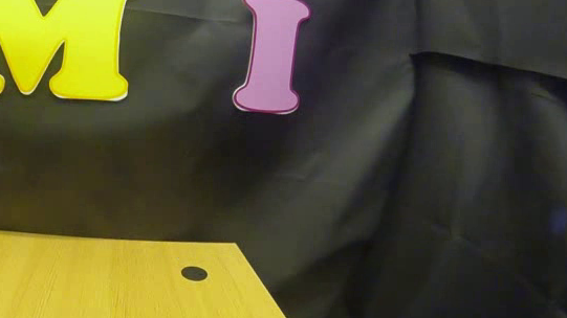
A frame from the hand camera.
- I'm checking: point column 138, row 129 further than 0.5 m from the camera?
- Yes.
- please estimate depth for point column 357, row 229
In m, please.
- 0.939 m, roughly.
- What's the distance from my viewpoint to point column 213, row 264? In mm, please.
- That's 714 mm.
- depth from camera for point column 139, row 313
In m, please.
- I'd estimate 0.466 m.
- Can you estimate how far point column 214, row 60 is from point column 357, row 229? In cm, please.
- 63.7 cm
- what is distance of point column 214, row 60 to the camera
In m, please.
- That's 0.652 m.
